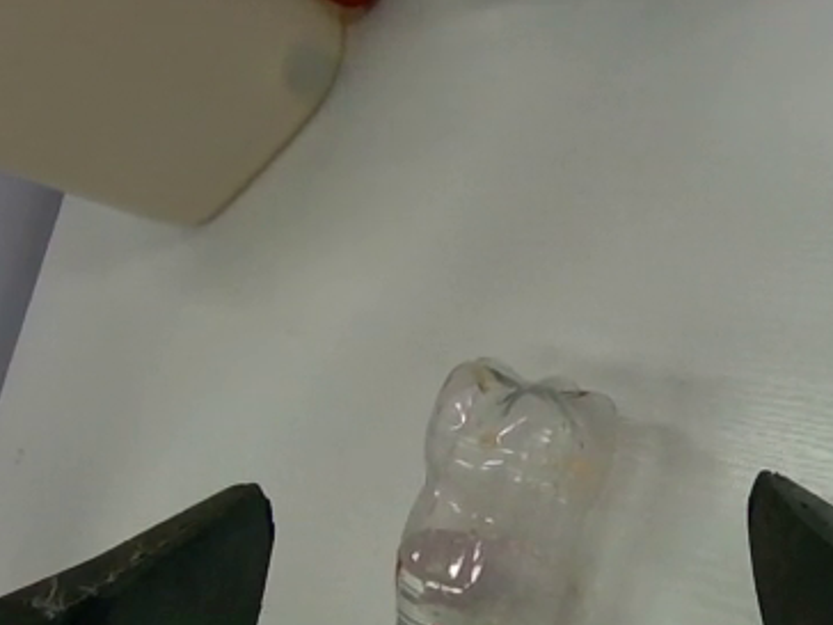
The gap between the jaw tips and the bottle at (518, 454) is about 12.9cm.
